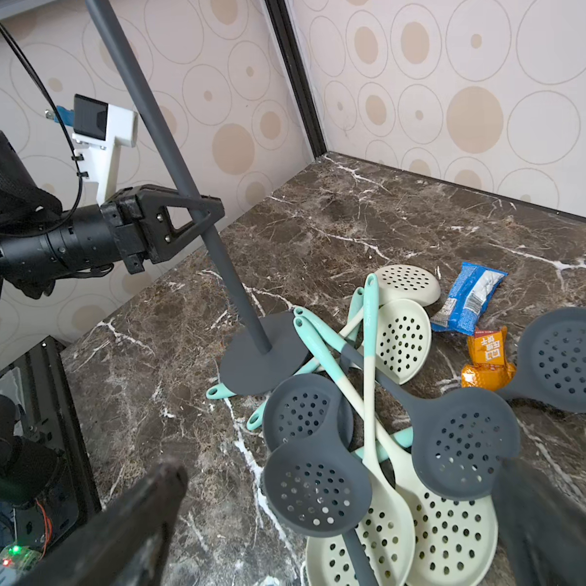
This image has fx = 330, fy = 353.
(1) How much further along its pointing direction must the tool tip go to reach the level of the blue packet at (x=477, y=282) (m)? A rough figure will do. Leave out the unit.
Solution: 0.34
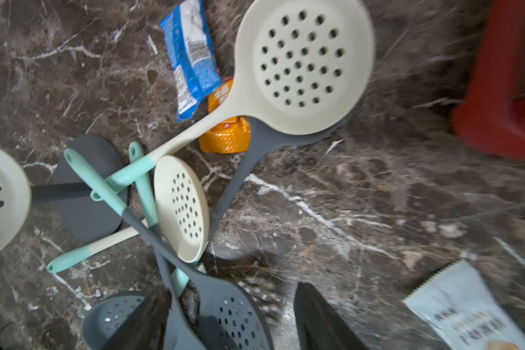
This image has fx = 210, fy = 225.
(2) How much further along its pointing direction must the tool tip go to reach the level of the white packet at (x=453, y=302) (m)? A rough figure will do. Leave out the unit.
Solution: 0.04
